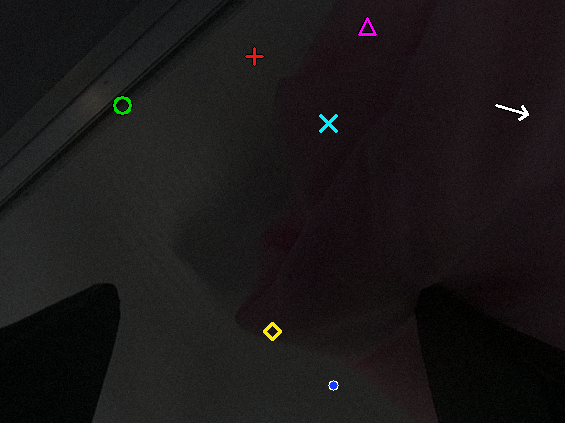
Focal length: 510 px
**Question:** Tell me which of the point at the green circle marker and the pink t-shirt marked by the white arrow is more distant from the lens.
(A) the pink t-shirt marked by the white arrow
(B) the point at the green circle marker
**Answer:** (B) the point at the green circle marker

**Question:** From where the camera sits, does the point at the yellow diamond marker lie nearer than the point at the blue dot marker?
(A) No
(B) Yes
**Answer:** (B) Yes

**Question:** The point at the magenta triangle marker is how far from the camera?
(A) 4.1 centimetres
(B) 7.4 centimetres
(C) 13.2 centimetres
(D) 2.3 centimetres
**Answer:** (C) 13.2 centimetres

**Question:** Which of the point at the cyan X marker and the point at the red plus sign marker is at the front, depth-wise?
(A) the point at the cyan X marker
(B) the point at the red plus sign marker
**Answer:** (A) the point at the cyan X marker

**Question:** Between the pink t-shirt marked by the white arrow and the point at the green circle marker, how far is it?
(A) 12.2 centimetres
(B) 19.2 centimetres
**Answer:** (A) 12.2 centimetres

